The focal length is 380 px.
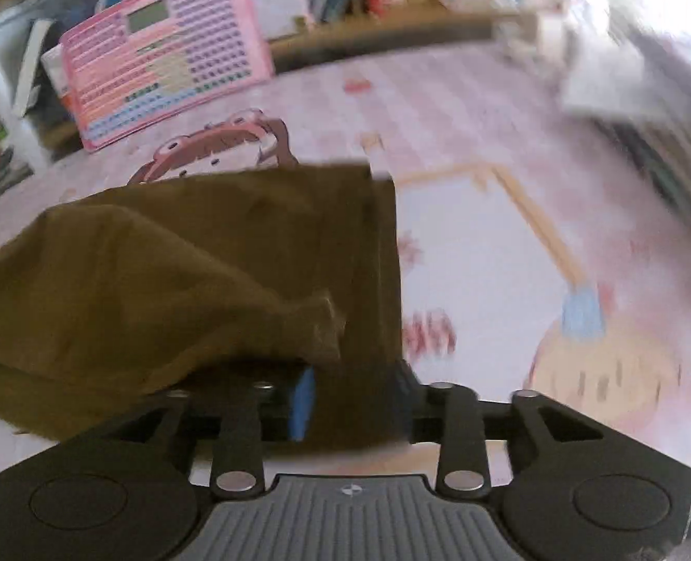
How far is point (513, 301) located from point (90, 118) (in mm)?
595

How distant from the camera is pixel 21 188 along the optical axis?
0.489 m

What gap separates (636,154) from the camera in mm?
256

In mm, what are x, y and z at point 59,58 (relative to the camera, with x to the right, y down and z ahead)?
(-448, -344, 403)

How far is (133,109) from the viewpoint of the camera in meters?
0.460

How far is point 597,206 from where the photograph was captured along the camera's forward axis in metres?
0.234

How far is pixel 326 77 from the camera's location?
0.449 metres

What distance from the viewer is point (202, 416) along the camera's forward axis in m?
0.079

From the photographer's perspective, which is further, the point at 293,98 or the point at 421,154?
the point at 293,98

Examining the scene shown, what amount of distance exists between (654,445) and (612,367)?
5.0 centimetres

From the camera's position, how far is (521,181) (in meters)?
0.262

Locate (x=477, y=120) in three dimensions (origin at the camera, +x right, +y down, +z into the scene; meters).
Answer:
(0.124, -0.149, 0.325)

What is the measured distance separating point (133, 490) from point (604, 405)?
194 millimetres

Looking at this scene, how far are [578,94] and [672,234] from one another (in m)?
0.150

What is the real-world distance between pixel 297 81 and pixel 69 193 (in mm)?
338

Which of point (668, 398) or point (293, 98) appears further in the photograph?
point (293, 98)

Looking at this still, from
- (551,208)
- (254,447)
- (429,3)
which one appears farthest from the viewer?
(429,3)

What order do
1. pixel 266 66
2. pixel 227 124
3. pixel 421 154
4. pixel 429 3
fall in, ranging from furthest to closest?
pixel 429 3 > pixel 266 66 > pixel 227 124 > pixel 421 154

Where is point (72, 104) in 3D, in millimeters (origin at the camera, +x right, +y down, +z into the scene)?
(-417, -267, 436)

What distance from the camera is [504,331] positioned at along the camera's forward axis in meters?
0.191

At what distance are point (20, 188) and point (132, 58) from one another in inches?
12.51

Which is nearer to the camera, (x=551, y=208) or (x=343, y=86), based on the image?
(x=551, y=208)

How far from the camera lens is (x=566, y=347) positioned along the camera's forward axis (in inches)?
6.99
